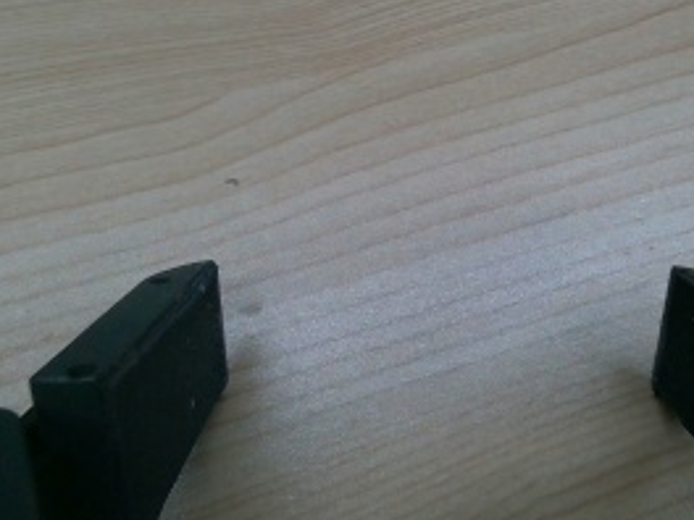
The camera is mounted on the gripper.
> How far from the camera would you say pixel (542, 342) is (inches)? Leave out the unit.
4.2
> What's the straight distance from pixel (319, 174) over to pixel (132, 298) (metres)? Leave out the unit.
0.057
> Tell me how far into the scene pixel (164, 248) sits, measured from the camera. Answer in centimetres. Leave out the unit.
11.9
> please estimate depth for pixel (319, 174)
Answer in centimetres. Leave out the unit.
12.6
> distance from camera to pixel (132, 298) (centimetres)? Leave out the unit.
7.9
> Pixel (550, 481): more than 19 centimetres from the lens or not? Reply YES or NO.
NO.
